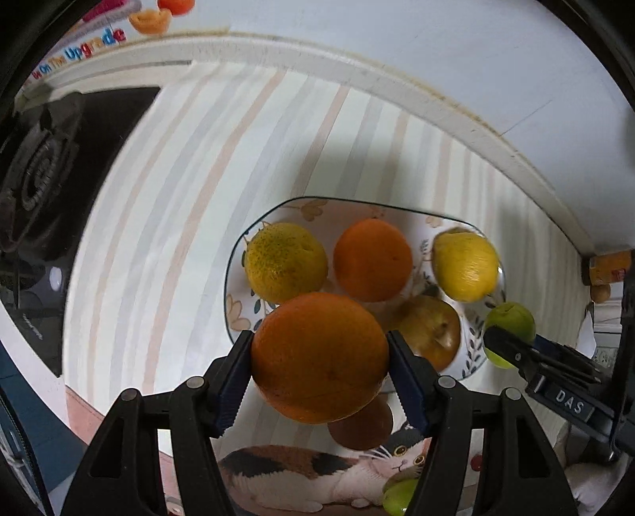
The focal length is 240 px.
(1) Tell me how far into the scene the striped cloth @ (166, 206) sits, measured from the camera. Use centimetres. Digits only.
Solution: 19.5
(2) Tell me how far into the scene the cat mat @ (301, 476) sits, measured from the camera. Use centimetres. Digits only.
Solution: 18.8
(3) Tell me how far into the scene the lemon @ (464, 265) sits, measured from the camera. Use centimetres. Digits only.
Solution: 16.7
